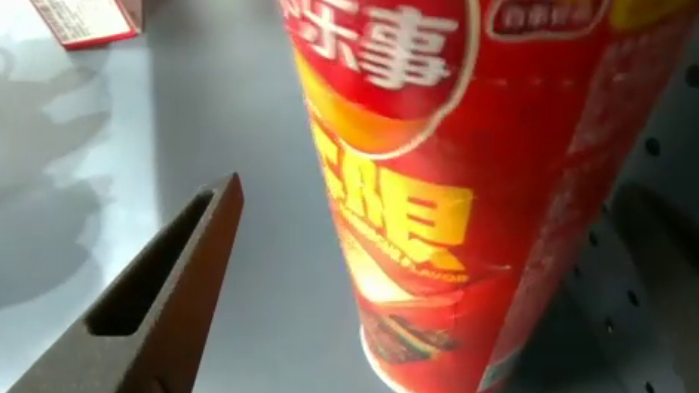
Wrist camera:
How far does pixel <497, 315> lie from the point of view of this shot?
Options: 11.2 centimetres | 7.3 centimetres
11.2 centimetres
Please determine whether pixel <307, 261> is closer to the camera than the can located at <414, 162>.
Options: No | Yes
No
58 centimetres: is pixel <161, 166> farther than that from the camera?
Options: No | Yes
No
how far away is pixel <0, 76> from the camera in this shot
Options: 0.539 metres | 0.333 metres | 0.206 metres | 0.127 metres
0.333 metres
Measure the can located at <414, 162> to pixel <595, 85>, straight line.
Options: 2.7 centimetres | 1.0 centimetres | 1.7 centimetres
2.7 centimetres
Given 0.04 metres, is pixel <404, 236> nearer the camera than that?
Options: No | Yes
No
